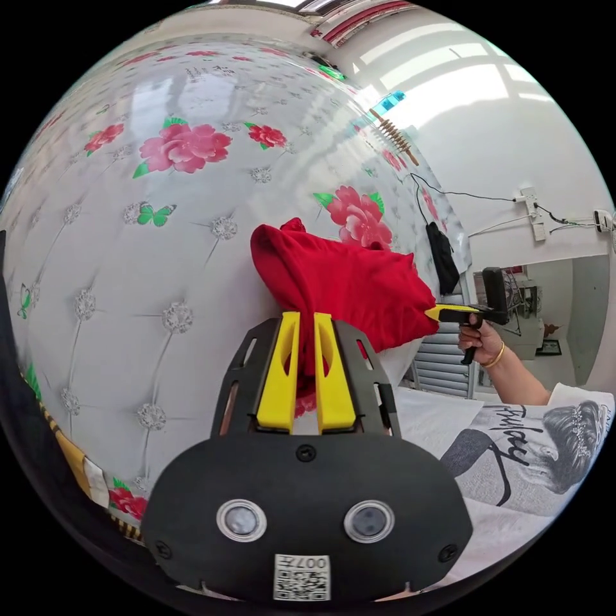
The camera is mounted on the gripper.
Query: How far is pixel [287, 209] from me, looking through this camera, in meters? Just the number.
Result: 0.240
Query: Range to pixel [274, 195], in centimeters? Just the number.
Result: 23.0
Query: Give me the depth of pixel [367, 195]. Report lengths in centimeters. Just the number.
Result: 36.3
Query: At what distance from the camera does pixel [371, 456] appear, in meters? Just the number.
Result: 0.044
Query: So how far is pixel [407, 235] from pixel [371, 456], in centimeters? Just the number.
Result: 55.5
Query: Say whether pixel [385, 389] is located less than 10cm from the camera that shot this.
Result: yes
